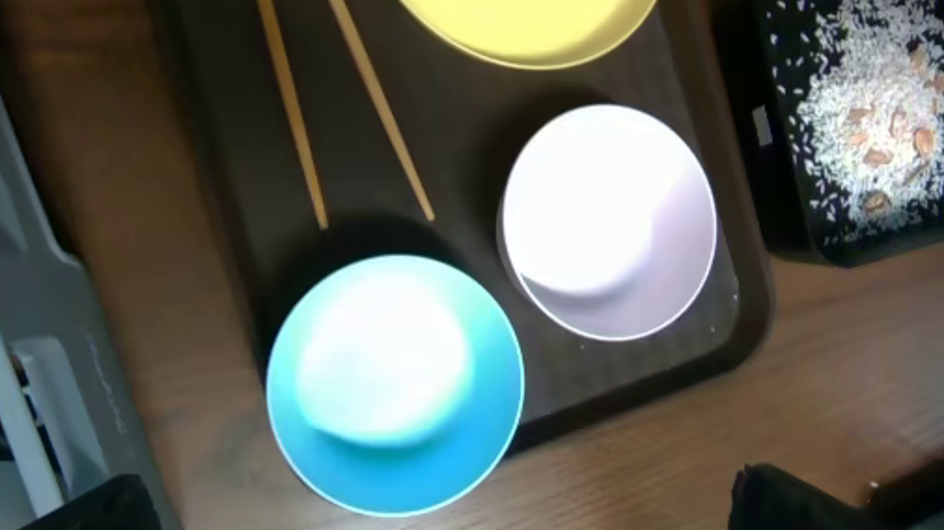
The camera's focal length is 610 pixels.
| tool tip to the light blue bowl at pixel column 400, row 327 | 22.8 centimeters |
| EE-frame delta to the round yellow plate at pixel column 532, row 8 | right: 5.6 centimeters, up: 6.4 centimeters, forward: 31.3 centimeters |
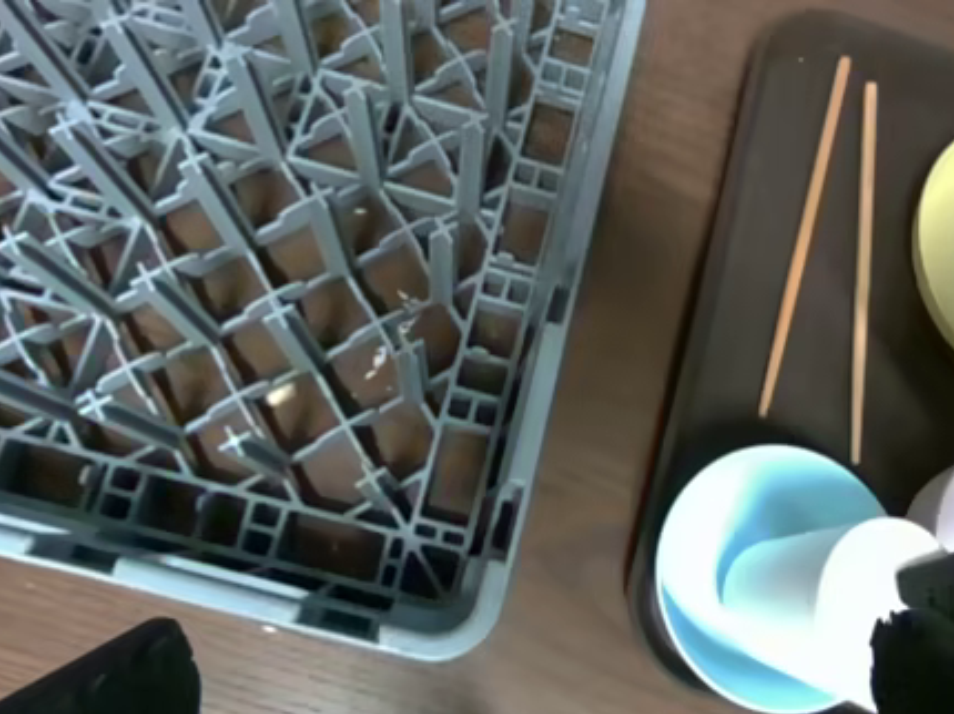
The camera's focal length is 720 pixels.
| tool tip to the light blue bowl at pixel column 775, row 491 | 27.6 centimeters |
